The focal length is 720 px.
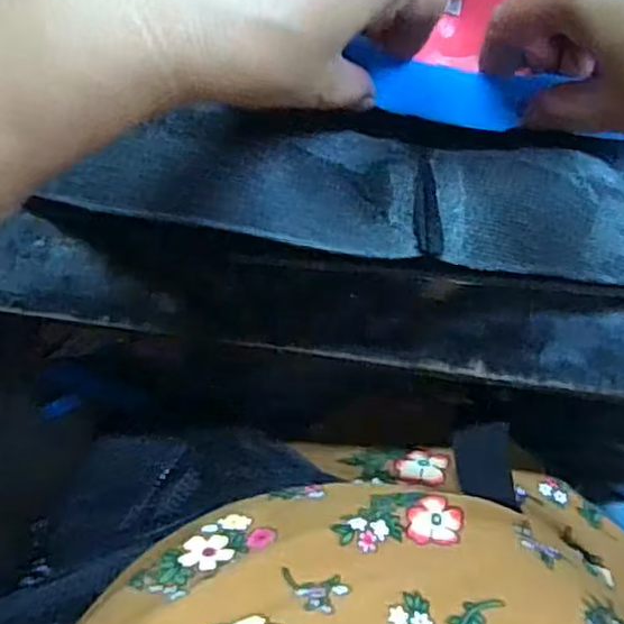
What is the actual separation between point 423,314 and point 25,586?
0.768 ft

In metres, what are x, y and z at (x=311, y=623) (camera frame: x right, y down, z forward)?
(0.002, 0.103, 0.259)

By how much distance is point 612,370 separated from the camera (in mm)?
342

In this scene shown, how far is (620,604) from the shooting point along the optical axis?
385 mm

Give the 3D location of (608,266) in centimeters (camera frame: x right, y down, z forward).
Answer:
(13.5, -2.1, 31.2)

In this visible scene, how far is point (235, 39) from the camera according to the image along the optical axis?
0.204 metres

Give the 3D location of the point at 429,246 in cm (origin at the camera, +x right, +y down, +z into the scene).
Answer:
(4.8, -2.8, 28.6)

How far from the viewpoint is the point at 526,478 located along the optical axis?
422 millimetres

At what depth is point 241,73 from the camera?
21.2cm

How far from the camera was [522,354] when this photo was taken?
34.6 cm

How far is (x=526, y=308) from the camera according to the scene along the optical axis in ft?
1.133

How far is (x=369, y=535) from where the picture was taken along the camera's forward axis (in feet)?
1.023

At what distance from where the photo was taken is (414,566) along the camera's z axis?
302 millimetres
